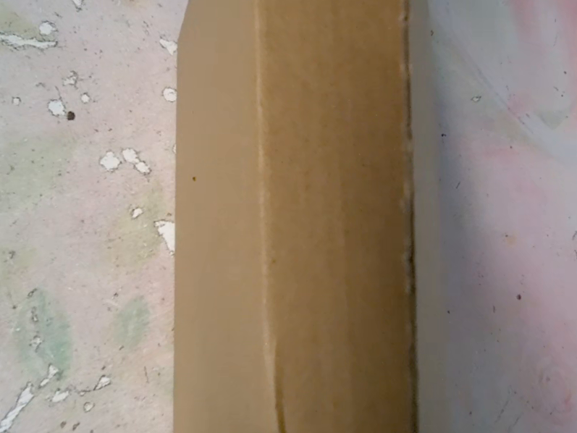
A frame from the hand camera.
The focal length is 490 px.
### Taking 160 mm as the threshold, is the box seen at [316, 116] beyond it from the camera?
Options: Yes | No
No

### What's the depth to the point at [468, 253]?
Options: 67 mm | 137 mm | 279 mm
279 mm

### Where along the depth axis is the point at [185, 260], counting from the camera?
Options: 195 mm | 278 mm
195 mm

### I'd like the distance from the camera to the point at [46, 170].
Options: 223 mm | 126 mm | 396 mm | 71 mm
223 mm

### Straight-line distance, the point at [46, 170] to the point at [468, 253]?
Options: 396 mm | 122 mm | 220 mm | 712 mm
220 mm

